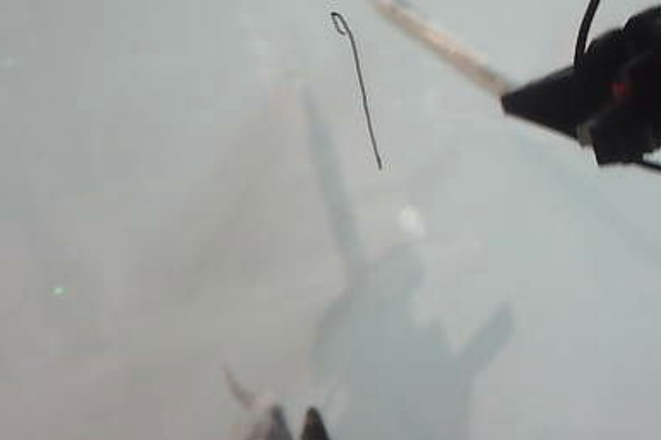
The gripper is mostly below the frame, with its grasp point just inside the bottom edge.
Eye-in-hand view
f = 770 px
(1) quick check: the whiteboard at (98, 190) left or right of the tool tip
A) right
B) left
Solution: B)
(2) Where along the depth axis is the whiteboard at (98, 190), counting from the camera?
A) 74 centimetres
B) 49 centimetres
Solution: B)
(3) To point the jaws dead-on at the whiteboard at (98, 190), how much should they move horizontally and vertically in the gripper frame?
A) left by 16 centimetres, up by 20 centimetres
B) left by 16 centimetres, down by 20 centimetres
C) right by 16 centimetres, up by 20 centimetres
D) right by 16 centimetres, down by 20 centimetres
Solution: B)
